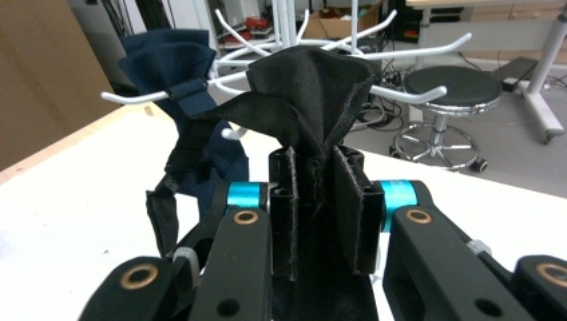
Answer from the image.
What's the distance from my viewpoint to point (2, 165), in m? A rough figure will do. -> That's 1.57 metres.
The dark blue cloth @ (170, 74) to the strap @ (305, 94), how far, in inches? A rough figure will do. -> My estimate is 4 inches.
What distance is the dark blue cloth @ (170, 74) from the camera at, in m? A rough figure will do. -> Roughly 0.16 metres from the viewpoint.
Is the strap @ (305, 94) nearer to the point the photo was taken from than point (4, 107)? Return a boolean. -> true
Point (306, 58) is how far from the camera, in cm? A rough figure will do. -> Its depth is about 9 centimetres.
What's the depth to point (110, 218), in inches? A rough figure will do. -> Looks like 15 inches.
